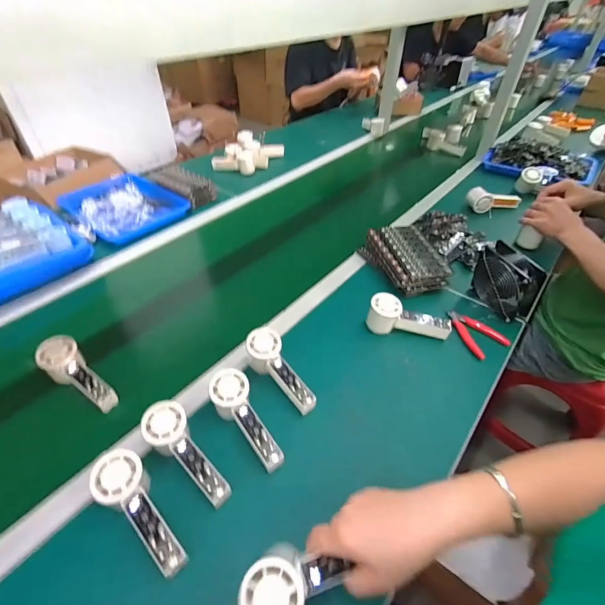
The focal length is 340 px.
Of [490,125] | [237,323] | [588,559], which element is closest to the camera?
[588,559]

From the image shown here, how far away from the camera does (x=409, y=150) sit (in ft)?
6.027

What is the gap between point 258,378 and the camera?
0.581 metres

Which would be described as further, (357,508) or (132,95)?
(132,95)

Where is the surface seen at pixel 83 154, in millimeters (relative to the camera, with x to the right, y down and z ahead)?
(-1362, -925, 2102)

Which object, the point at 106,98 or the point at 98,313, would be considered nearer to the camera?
the point at 98,313

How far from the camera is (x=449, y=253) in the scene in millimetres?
805

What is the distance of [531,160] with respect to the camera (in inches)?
42.94

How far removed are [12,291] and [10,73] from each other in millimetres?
1829

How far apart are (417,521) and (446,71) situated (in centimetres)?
243.2

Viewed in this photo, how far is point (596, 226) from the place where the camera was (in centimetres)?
97.1

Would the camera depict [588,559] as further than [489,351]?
No

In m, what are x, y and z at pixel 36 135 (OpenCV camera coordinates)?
(-1.558, -0.979, 1.980)

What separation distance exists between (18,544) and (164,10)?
280.3 centimetres

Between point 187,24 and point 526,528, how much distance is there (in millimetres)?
2942

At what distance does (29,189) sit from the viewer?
188.2 cm

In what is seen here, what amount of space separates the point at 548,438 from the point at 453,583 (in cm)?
77.1

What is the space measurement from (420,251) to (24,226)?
2.943 ft

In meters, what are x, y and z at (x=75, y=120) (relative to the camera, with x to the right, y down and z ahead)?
(-1.447, -1.166, 2.156)

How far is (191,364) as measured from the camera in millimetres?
820

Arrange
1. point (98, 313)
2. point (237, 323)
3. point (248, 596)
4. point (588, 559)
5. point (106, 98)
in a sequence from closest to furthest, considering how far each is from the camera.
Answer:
point (588, 559) → point (248, 596) → point (98, 313) → point (237, 323) → point (106, 98)

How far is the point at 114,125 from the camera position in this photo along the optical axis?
2.317m

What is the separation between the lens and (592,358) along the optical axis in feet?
2.602
